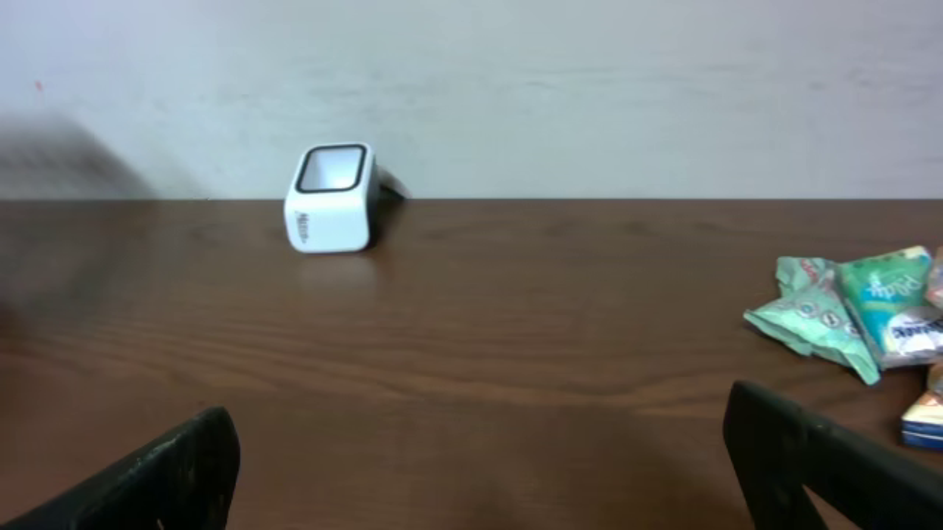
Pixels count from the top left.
- my fingertips and the packets at column 853, row 301, less than 30 inches apart?
= yes
- Lateral offset direction of the scanner at column 332, row 198 relative to the TCP: left or right?
= left
- How far away along the pointing direction is the scanner at column 332, row 198 from the gripper fingertips? (Unit: inches)
= 16.0
